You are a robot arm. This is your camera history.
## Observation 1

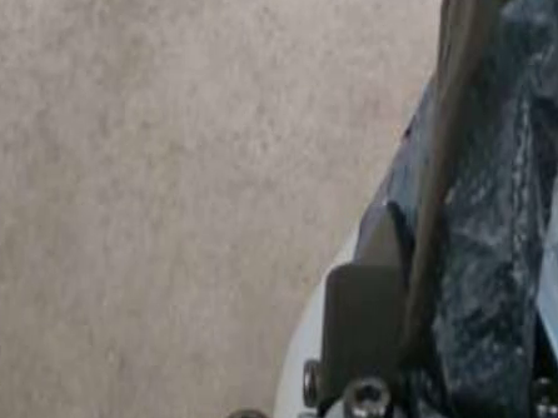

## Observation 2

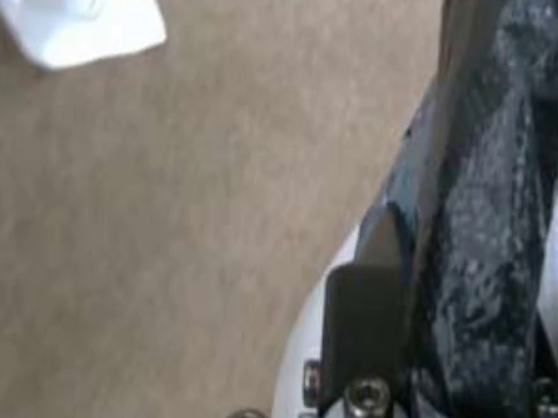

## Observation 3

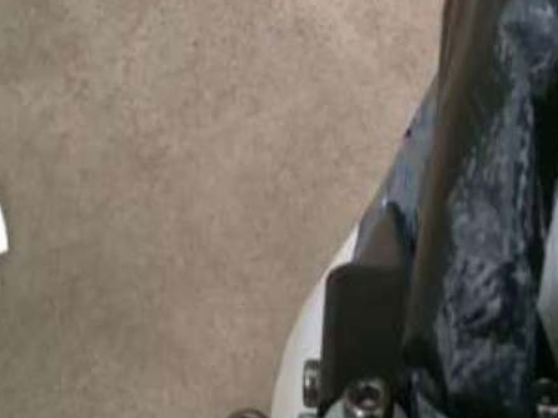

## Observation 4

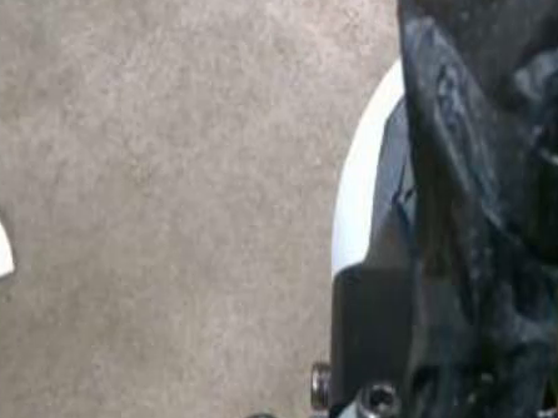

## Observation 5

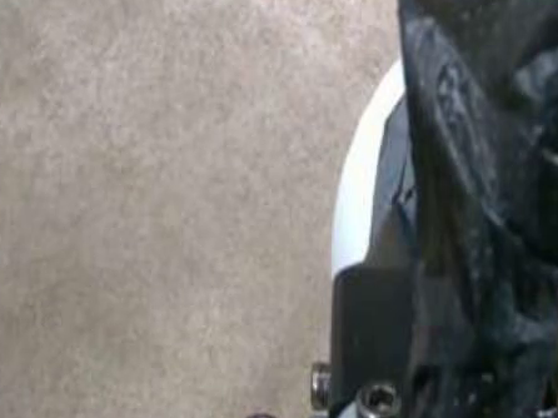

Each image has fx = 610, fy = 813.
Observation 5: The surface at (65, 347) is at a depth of 497 millimeters.
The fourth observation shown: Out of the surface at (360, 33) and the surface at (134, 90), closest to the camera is the surface at (134, 90).
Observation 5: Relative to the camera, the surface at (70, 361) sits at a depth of 493 millimeters.
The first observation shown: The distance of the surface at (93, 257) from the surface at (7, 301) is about 53 millimeters.
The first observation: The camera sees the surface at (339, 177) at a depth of 514 millimeters.
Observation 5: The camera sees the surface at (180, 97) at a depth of 633 millimeters.
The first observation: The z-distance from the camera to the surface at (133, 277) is 425 millimeters.
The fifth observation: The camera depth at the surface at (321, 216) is 621 millimeters.
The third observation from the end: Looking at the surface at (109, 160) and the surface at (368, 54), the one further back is the surface at (368, 54).
